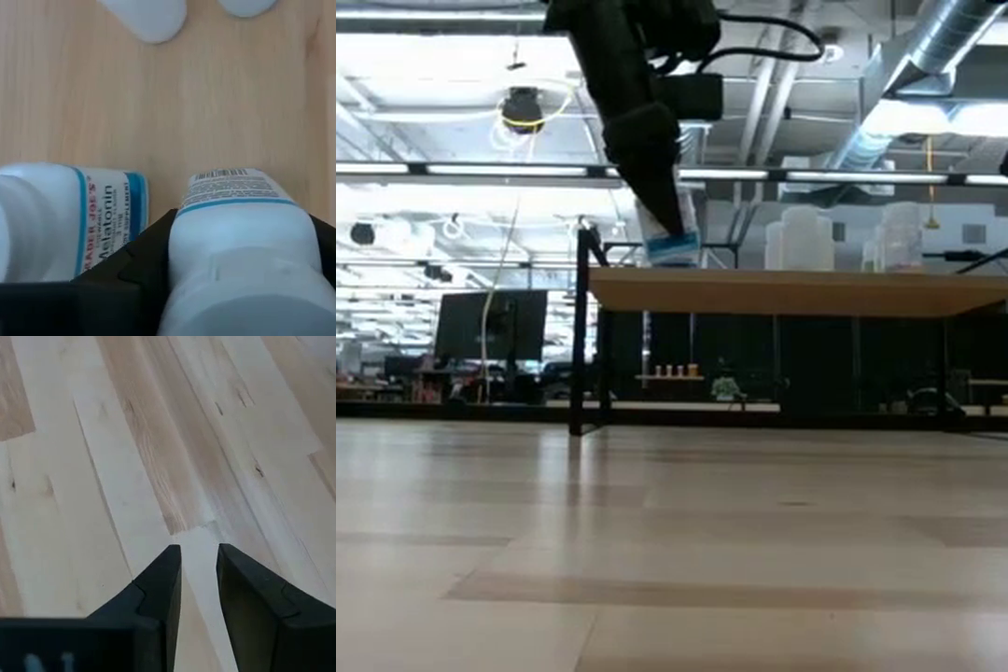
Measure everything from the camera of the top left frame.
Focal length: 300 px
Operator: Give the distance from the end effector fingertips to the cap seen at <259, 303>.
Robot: Estimated at 55 millimeters.
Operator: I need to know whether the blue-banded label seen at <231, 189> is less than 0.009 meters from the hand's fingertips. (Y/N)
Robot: N
